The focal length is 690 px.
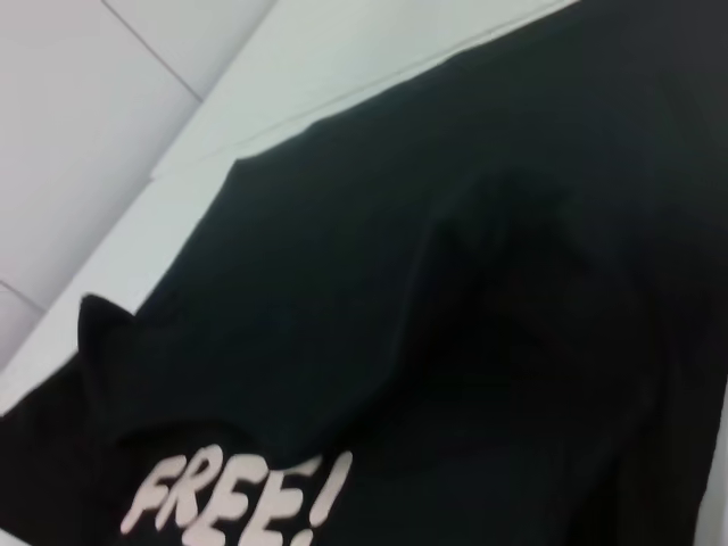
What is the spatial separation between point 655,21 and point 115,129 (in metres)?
0.799

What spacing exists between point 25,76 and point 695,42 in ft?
2.755

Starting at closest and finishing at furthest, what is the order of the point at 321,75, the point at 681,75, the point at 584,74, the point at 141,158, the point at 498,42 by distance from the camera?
the point at 681,75 → the point at 584,74 → the point at 498,42 → the point at 321,75 → the point at 141,158

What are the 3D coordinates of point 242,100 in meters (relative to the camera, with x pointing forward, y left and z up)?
(0.906, 0.167, 0.228)

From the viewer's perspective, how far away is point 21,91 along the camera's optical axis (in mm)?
905

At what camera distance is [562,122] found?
385mm

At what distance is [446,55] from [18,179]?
62.3cm

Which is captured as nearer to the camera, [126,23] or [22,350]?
[22,350]

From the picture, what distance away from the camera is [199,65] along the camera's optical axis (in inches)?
42.65

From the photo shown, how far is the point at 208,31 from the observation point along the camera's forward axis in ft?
3.593

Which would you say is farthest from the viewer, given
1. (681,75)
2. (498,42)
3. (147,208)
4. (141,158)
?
(141,158)

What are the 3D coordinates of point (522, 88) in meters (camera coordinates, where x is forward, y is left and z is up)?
(0.436, -0.096, 0.118)

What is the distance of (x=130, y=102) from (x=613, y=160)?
838 mm

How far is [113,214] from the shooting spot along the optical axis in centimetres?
98.7

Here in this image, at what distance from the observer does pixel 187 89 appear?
3.504 ft

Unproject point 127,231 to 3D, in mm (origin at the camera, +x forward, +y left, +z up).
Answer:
(860, 301, 54)

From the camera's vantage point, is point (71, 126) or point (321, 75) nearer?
point (321, 75)

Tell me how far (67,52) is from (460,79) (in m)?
0.670

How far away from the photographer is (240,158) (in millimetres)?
702

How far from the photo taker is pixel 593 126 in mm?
365

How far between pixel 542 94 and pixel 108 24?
2.557ft

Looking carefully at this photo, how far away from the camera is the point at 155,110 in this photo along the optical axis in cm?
103.1

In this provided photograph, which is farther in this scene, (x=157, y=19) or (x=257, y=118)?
(x=157, y=19)
